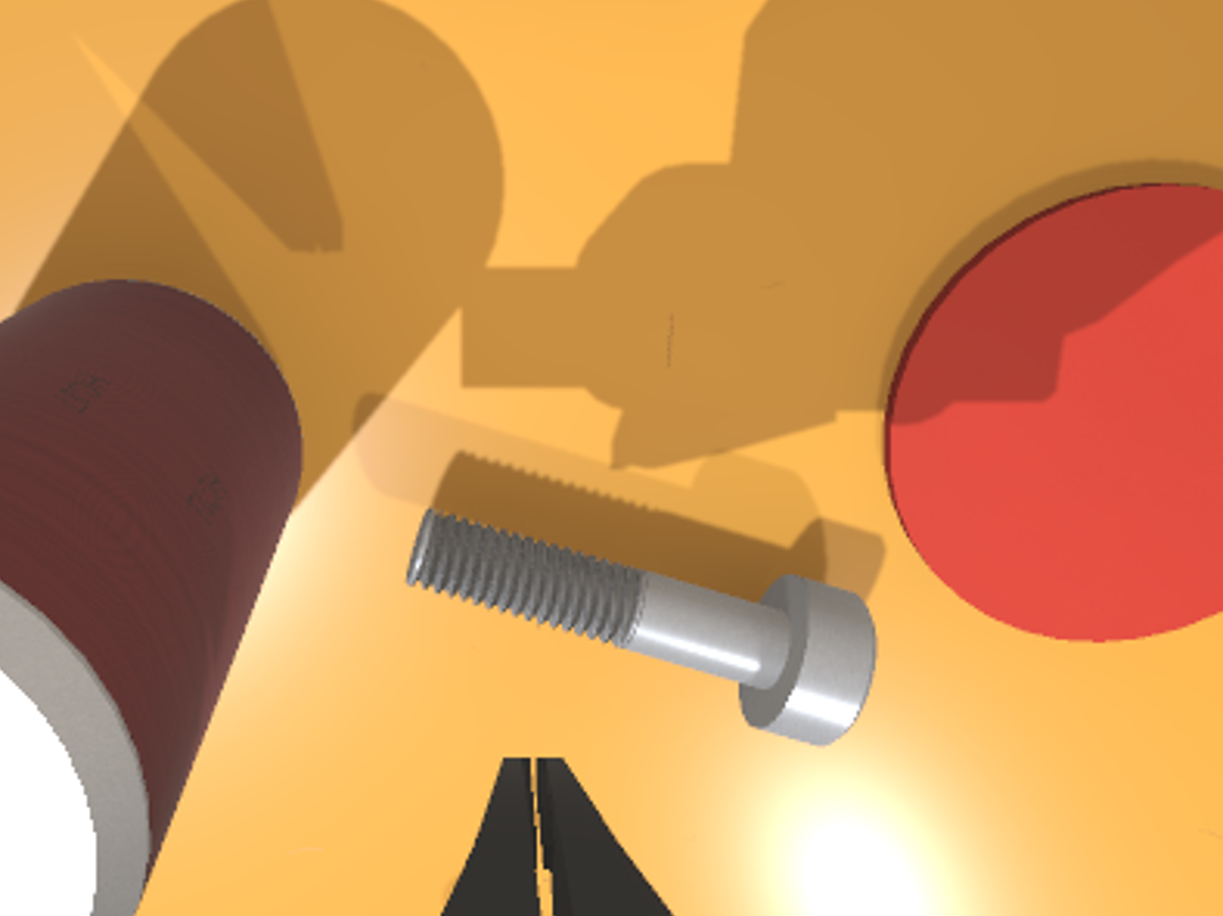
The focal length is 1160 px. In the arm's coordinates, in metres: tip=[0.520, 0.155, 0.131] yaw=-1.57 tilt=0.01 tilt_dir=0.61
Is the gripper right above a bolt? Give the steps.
Bolt: at (762, 647)
Going straight down, the gripper lands at: (515, 576)
Gap right in the picture ≈ 0.045 m
Gap up in the picture ≈ -0.004 m
Picture right, in the arm's axes = (cos(yaw), sin(yaw)) = (cos(-1.57), sin(-1.57)) = (0.001, -1.000)
Picture up, in the arm's axes = (-sin(yaw), cos(yaw)) = (1.000, 0.001)
Move = gap right · picture right + gap up · picture up = 0.045 · (0.001, -1.000) + (-0.004) · (1.000, 0.001) = (-0.004, -0.045) m
Goal = tip + move = (0.520, 0.155) + (-0.004, -0.045) = (0.516, 0.110) m
Length of the move = √((-0.004)² + (-0.045)²) = 0.045 m
Lined up (within 0.02 m)? 0.045 ≥ 0.02, so no
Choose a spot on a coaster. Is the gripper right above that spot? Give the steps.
Coaster: at (1131, 411)
Going straight down, the gripper lands at: (515, 576)
Gap right in the picture ≈ 0.117 m
Gap up in the picture ≈ 0.037 m
Picture right, in the arm's axes = (cos(yaw), sin(yaw)) = (cos(-1.57), sin(-1.57)) = (0.001, -1.000)
Picture up, in the arm's axes = (-sin(yaw), cos(yaw)) = (1.000, 0.001)
Move = gap right · picture right + gap up · picture up = 0.117 · (0.001, -1.000) + 0.037 · (1.000, 0.001) = (0.037, -0.117) m
Goal = tip + move = (0.520, 0.155) + (0.037, -0.117) = (0.557, 0.038) m
Length of the move = √(0.037² + (-0.117)²) = 0.123 m
Lined up (within 0.02 m)? 0.123 ≥ 0.02, so no
